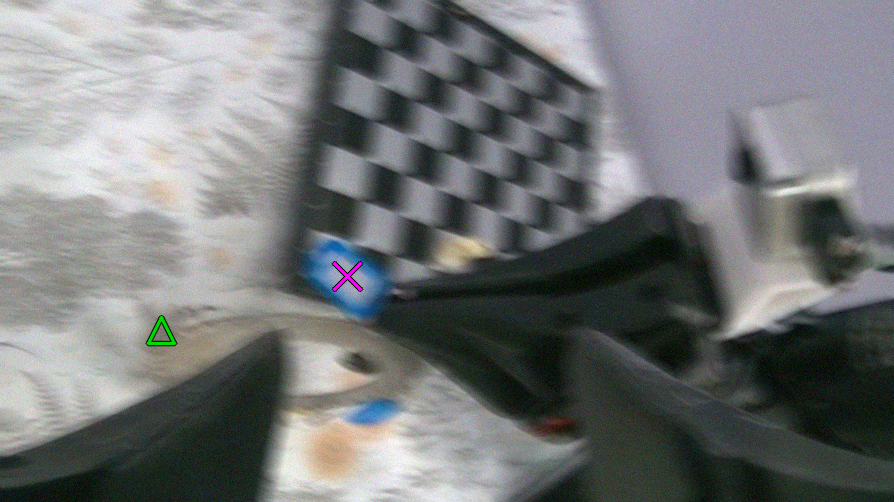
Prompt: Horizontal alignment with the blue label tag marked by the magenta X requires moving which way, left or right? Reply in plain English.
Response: left

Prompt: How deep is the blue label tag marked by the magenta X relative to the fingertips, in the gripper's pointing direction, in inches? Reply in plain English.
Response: 3 inches.

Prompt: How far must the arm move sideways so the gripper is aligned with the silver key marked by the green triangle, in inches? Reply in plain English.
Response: 7 inches left, approximately.

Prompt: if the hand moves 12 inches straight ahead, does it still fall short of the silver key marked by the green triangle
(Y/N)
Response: N

